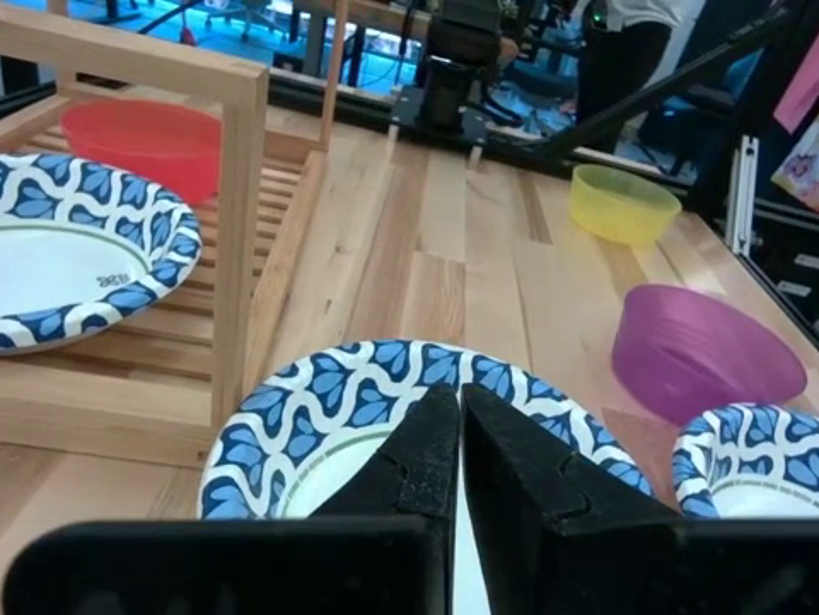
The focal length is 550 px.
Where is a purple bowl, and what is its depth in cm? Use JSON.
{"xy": [712, 347], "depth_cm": 40.1}
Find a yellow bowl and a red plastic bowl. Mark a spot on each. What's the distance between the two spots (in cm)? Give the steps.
Yellow bowl: pixel (625, 207), depth ≈ 58.0 cm
Red plastic bowl: pixel (151, 137), depth ≈ 43.6 cm
Difference in the image plane ≈ 43.4 cm
Depth difference = 58.0 - 43.6 = 14.4 cm
Total distance = sqrt(difference in the image plane^2 + depth difference^2) = sqrt(43.4^2 + 14.4^2) = 45.7 cm
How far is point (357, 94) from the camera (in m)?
0.783
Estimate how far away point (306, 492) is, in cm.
23.2
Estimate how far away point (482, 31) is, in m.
0.624
